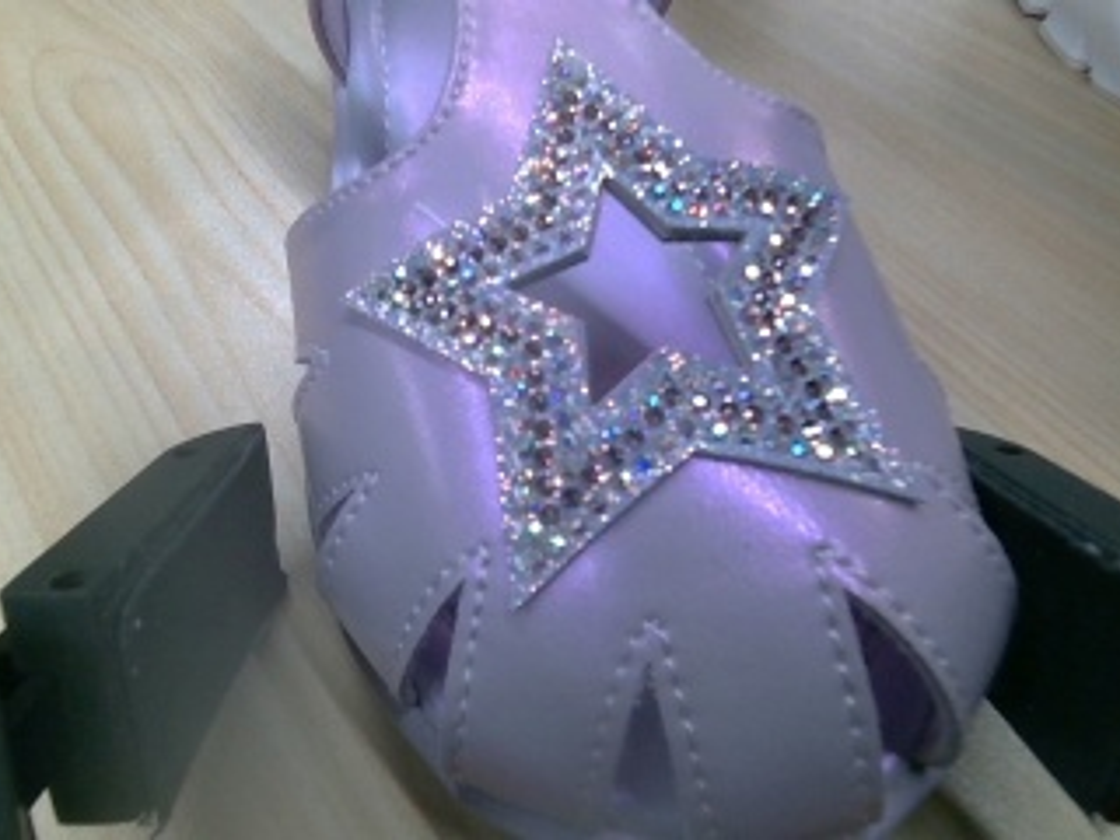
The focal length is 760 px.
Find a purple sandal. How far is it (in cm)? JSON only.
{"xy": [663, 575], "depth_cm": 5.5}
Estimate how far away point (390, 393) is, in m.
0.062
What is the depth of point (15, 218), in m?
0.133
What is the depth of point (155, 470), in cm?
7.9
